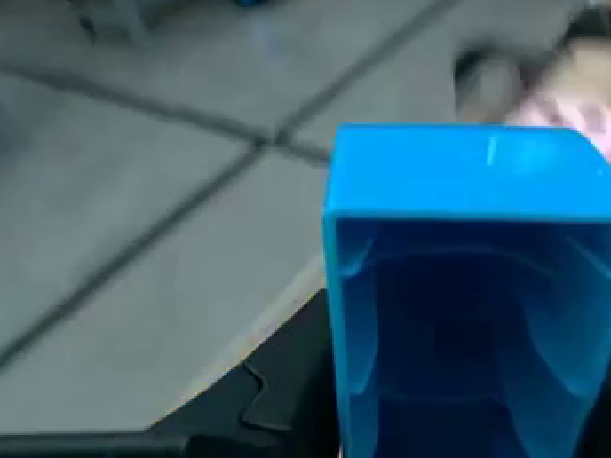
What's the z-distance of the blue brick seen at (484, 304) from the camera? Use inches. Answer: The blue brick seen at (484, 304) sits about 3.8 in away.
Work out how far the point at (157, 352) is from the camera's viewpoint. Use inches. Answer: Its depth is about 64.7 in.
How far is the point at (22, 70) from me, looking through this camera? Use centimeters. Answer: The depth is 361.8 cm.
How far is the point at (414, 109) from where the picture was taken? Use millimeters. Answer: It's about 2206 mm away.
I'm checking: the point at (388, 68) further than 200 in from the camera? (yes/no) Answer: no
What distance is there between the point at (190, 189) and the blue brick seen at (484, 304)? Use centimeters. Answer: Approximately 217.2 cm.
